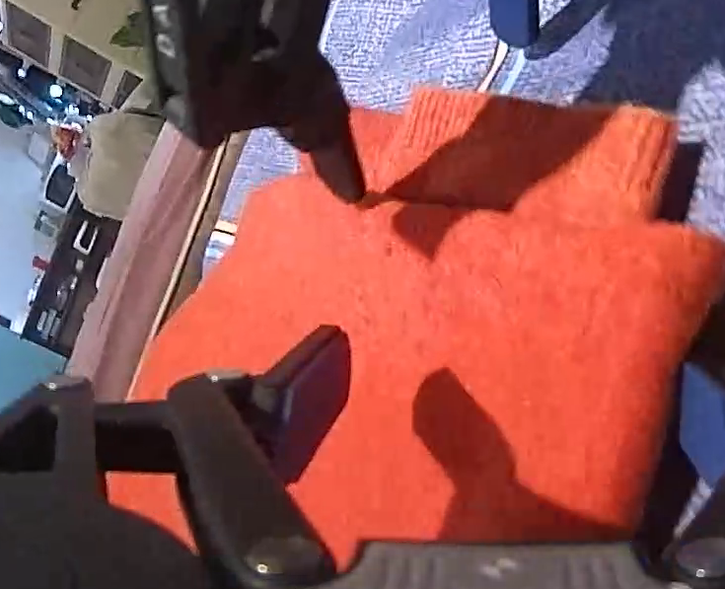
The surface at (52, 354) has a depth from the camera of 467.0 centimetres.
The estimated depth of the surface at (181, 206) from the camera is 88.3 centimetres.
Judging by eye, the surface at (36, 359) is 462.0 centimetres from the camera.
Given the surface at (78, 417) and the surface at (6, 13), the farther one from the lens is the surface at (6, 13).
